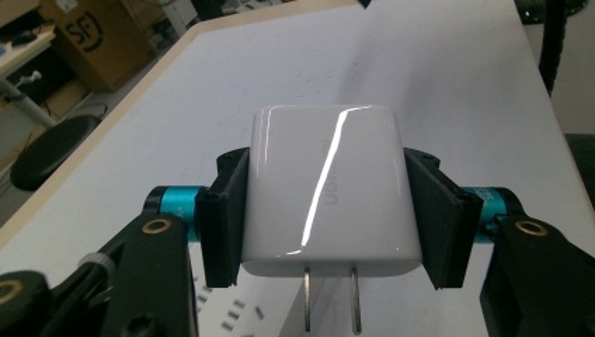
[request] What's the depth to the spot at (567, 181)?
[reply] 0.20 m.
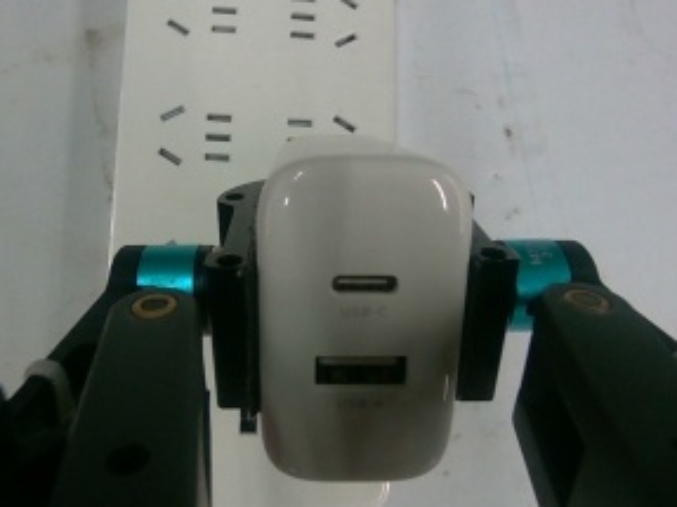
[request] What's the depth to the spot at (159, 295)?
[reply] 0.08 m.
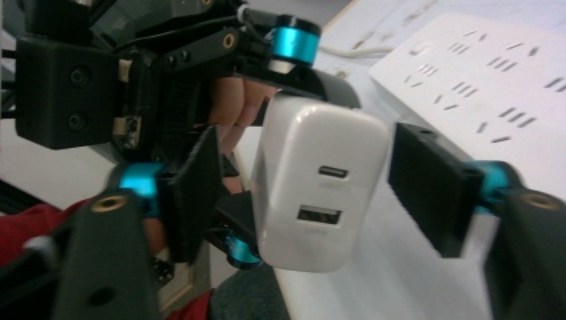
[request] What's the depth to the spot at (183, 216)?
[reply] 0.08 m.
